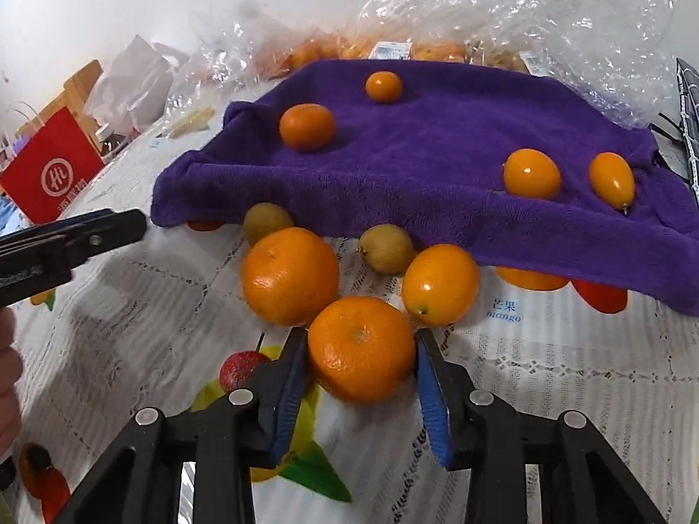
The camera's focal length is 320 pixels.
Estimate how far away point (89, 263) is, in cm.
19.0
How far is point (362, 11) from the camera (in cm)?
35.7
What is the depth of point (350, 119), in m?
0.259
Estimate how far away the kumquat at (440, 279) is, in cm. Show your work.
Physical size ≈ 3.3 cm
Edges: (440, 244), (440, 326)
Size in the image = 326 − 244 = 82 px
Distance = focal length × physical size / size in the image = 320 × 3.3 / 82 = 12.9 cm
